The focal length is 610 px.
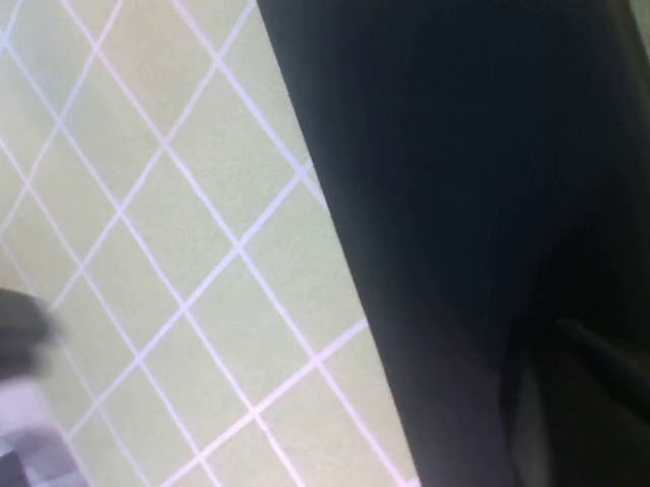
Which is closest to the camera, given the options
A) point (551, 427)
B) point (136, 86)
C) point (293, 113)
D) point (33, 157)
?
point (551, 427)

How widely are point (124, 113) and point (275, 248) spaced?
83 millimetres

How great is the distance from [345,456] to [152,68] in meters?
0.151

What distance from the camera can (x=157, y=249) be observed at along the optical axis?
238 millimetres

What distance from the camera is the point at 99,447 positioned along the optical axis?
286 mm

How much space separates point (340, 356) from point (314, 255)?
0.034 m

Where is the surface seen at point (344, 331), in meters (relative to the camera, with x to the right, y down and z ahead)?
(0.007, 0.024, 0.196)

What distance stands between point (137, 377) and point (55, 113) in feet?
0.376

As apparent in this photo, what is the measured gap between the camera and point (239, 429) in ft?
0.763

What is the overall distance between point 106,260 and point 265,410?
0.094 m

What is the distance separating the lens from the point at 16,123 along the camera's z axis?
27.0 centimetres

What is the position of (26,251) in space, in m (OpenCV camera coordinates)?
(-0.137, -0.003, 0.288)

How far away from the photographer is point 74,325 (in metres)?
0.279

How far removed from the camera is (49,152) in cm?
26.2

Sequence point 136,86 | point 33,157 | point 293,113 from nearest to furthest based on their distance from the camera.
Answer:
point 293,113 → point 136,86 → point 33,157

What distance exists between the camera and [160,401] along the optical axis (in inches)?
10.03

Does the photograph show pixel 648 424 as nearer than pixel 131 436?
Yes

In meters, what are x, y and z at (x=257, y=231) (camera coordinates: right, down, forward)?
(-0.022, -0.008, 0.208)

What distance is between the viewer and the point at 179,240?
231 millimetres

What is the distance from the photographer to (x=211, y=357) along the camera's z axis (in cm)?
23.3

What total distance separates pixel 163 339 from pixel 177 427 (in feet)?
0.123

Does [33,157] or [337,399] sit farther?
[33,157]

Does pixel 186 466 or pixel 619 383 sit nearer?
pixel 619 383
